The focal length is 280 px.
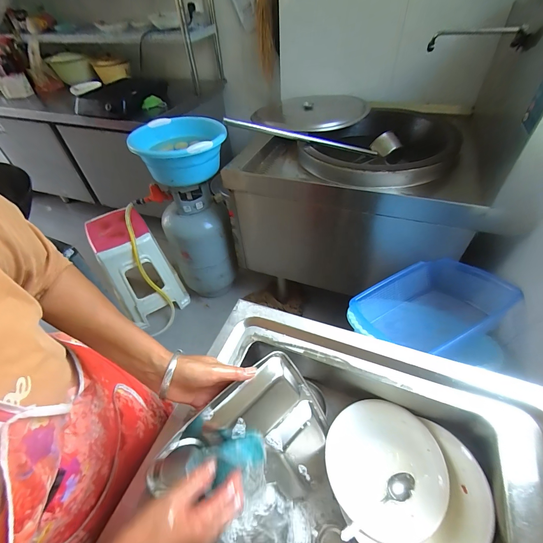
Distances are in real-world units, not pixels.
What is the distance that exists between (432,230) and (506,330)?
32.6 cm

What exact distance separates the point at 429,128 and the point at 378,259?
20.24 inches

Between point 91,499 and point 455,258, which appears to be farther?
point 455,258

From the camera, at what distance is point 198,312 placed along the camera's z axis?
148.4cm

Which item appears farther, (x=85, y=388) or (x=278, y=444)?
(x=278, y=444)

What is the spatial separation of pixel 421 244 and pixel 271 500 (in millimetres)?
803

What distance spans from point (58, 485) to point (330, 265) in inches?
38.80

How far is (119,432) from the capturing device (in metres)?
0.434

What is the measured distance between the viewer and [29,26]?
1650 millimetres

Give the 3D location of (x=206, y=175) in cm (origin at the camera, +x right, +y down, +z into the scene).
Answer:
(-23.6, -34.9, 102.5)

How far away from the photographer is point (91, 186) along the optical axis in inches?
69.43

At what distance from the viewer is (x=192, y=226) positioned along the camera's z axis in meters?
1.199

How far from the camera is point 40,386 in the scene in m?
0.213

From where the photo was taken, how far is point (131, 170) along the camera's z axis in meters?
1.546

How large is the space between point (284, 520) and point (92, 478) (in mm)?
287

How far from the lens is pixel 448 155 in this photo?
0.941 meters

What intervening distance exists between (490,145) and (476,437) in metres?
1.030

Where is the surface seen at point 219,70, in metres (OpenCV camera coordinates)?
(-0.321, -1.251, 1.754)

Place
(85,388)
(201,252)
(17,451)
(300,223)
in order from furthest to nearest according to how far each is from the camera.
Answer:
(201,252) > (300,223) > (85,388) > (17,451)

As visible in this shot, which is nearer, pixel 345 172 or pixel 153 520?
pixel 153 520

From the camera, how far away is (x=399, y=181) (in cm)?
91.4

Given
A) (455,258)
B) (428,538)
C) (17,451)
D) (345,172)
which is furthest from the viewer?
(345,172)

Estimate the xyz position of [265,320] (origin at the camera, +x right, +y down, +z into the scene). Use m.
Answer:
(-0.011, 0.096, 0.552)
